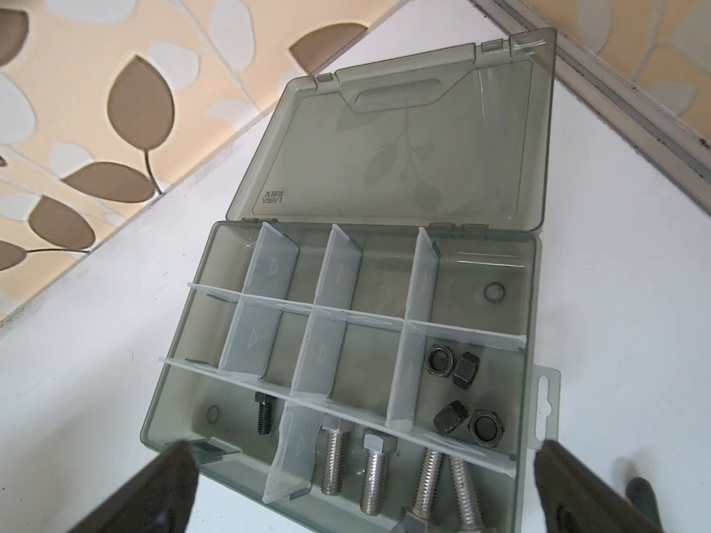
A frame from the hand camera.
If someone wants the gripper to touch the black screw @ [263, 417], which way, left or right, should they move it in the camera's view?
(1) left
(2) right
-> (1)
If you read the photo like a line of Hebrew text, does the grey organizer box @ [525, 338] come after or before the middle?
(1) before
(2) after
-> (1)
